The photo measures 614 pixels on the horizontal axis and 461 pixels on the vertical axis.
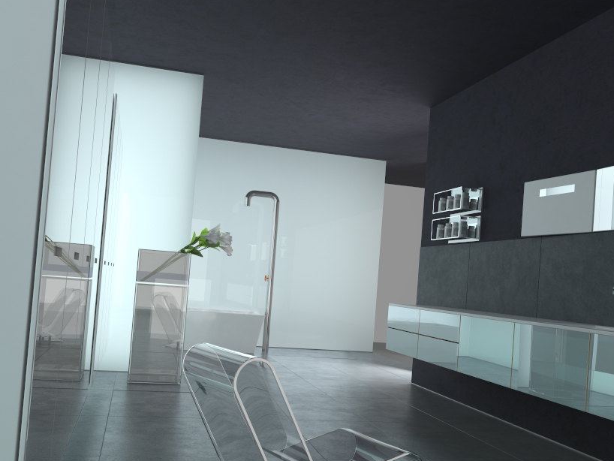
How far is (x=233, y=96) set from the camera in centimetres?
946

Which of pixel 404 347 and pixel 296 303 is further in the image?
pixel 296 303

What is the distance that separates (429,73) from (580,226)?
288 centimetres

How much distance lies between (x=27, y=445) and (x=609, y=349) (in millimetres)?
3656

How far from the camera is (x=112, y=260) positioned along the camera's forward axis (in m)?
7.01

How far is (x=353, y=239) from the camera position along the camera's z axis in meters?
12.9

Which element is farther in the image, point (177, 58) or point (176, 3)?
point (177, 58)

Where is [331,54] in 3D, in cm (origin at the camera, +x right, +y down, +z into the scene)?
(27, -194, 744)

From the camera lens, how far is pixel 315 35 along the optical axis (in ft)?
22.7

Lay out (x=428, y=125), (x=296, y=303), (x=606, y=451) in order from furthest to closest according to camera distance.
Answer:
(x=296, y=303)
(x=428, y=125)
(x=606, y=451)

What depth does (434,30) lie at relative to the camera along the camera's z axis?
21.5ft

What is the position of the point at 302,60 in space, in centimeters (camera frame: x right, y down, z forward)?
(-5, -194, 772)

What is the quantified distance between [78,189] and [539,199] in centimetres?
478

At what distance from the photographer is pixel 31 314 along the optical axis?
1891 mm

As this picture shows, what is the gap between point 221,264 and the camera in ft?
40.2

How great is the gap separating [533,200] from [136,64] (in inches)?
197

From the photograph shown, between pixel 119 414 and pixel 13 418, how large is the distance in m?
4.10

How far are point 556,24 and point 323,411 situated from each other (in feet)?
14.0

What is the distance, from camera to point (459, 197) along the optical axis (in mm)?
7767

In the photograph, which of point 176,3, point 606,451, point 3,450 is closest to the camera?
point 3,450

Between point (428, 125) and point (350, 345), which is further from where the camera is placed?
point (350, 345)

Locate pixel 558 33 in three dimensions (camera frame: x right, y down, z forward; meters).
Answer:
(2.38, -1.86, 6.38)

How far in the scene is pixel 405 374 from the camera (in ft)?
32.4
